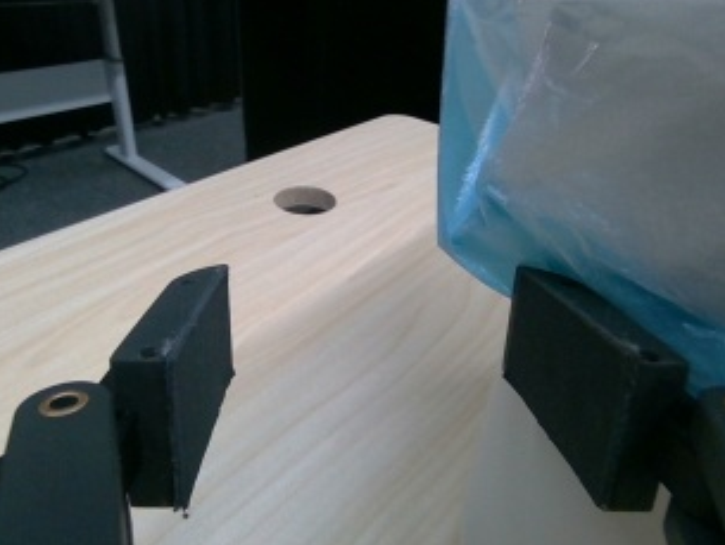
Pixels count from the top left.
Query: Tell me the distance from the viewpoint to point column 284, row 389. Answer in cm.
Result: I'd estimate 24.7 cm.
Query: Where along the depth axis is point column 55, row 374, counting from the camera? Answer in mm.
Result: Looks like 237 mm.
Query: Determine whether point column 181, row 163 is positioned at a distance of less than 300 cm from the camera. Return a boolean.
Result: True
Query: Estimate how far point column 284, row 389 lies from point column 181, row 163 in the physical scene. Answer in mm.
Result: That's roughly 1983 mm.
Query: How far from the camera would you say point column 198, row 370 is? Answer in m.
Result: Estimated at 0.078 m.
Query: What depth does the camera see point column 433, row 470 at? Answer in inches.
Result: Around 8.7 in.
